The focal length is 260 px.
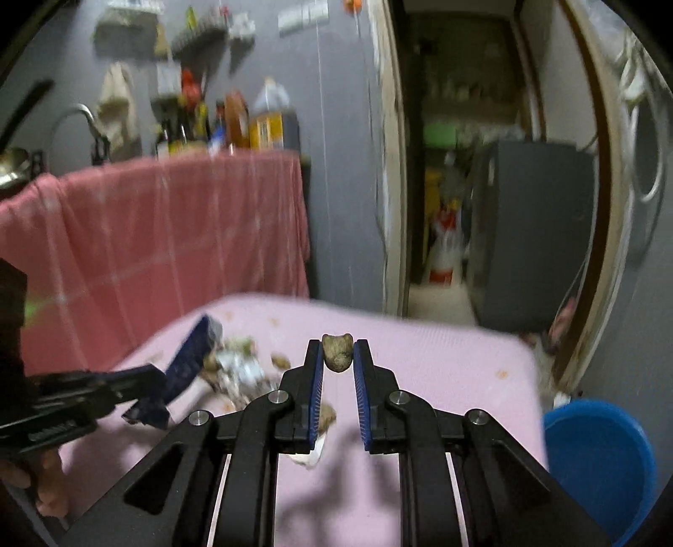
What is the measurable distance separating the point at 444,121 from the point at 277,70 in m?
1.381

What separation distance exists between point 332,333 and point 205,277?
248 millimetres

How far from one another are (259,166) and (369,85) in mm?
373

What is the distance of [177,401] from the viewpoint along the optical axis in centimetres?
19.1

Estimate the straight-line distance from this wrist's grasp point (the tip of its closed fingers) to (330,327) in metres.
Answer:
0.191

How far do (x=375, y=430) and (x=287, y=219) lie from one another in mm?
573

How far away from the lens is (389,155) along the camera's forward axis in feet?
1.956

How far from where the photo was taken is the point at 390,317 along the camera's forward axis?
772 millimetres

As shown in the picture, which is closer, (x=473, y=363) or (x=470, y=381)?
(x=470, y=381)

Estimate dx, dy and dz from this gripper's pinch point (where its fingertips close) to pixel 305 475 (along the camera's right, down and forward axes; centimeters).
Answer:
(-2.0, 9.2, 0.5)

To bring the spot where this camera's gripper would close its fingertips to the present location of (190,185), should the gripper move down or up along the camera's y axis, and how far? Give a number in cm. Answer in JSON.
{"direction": "up", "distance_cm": 18.4}

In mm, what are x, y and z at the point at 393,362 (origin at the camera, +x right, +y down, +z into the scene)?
(60, 82, 248)

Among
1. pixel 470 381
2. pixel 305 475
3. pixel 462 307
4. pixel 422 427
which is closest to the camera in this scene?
pixel 422 427

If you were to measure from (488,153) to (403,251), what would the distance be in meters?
0.663

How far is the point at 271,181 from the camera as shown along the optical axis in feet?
1.695

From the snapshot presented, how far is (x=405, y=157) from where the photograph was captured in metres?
0.611

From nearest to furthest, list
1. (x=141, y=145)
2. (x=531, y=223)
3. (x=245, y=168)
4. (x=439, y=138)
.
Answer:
(x=245, y=168) < (x=141, y=145) < (x=531, y=223) < (x=439, y=138)

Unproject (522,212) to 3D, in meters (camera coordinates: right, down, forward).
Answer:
(0.721, -0.260, 0.772)

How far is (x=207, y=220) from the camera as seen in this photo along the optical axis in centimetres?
38.4

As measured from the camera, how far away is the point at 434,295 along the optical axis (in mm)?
1430

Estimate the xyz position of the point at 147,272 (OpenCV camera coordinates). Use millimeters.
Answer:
(-262, -11, 296)

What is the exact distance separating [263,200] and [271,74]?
18.78 inches

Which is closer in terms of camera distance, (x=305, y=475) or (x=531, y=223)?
(x=305, y=475)

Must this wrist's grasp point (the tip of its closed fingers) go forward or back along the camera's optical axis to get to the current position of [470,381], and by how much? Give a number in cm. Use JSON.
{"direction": "forward", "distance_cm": 7.4}

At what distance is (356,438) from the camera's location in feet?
0.548

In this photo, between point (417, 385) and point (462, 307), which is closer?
point (417, 385)

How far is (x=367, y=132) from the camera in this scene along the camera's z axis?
1.919 feet
